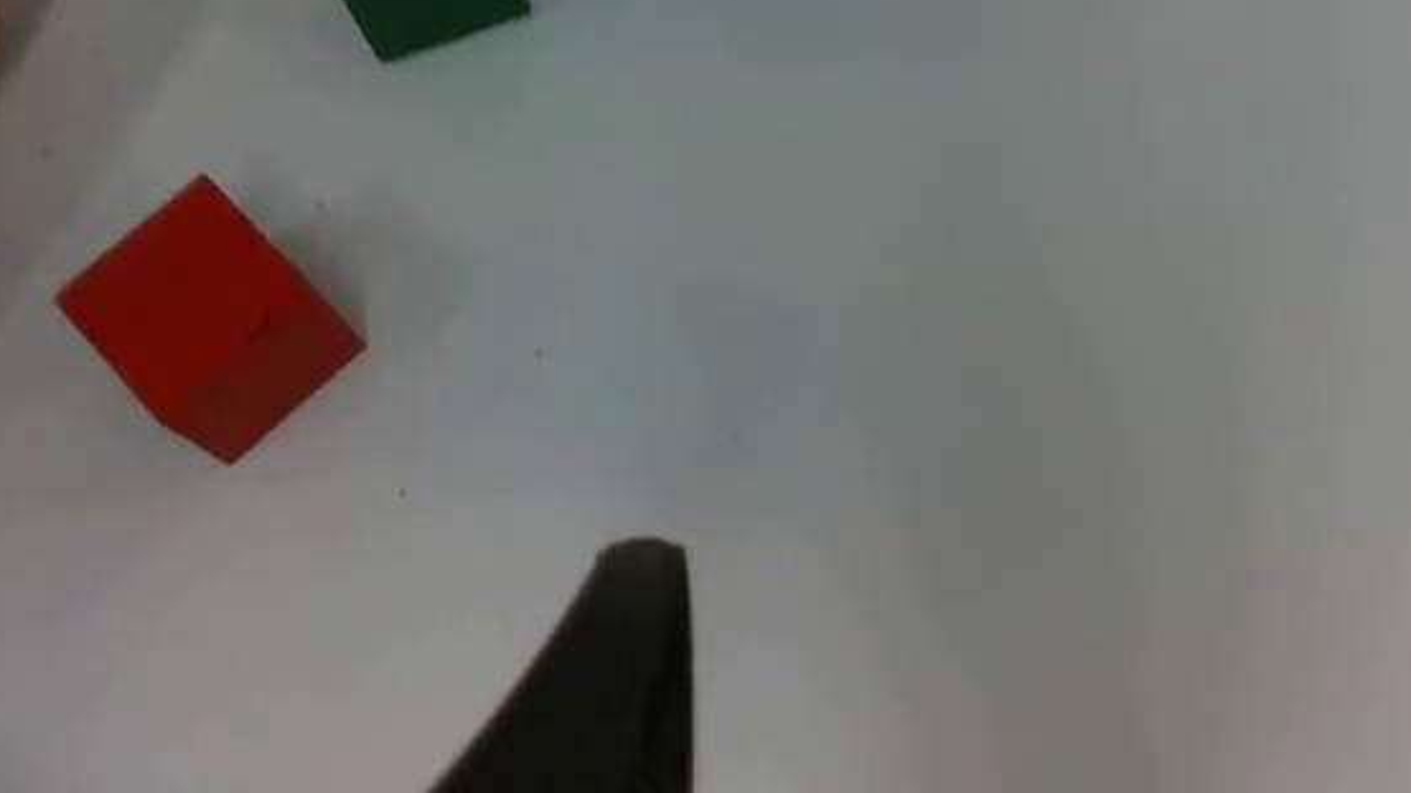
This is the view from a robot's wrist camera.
the red cube at (x=204, y=313)_width: 6.5 centimeters
the red cube at (x=204, y=313) depth from viewpoint: 39.8 centimeters
